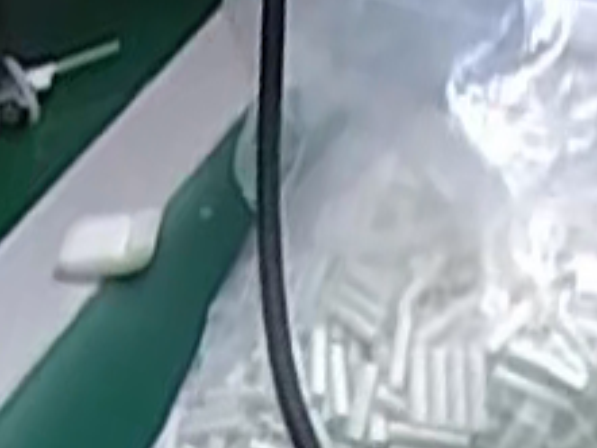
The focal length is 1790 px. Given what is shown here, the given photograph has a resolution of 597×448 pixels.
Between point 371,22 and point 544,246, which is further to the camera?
point 371,22

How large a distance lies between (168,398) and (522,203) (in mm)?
125

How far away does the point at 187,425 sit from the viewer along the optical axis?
0.526 meters

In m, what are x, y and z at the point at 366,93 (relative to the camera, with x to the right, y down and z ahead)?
(0.021, -0.041, 0.573)

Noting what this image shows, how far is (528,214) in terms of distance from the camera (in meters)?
0.506

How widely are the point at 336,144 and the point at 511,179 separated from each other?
98mm

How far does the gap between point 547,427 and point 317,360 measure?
0.067 metres

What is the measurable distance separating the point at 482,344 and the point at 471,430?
2.4 cm

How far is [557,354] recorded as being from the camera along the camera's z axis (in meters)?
0.489

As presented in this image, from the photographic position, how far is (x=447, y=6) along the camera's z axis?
1.710ft

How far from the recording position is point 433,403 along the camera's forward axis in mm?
493

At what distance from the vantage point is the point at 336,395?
505 mm

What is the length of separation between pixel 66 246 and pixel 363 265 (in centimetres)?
15.1

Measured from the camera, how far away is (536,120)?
1.675 feet

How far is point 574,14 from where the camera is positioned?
510 mm

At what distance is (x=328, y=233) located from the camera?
543 millimetres

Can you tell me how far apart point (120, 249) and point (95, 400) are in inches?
3.64

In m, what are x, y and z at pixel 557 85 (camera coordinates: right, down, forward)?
(0.070, -0.038, 0.502)

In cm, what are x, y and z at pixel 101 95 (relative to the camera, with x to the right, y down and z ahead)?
(-8.6, -5.6, 77.6)
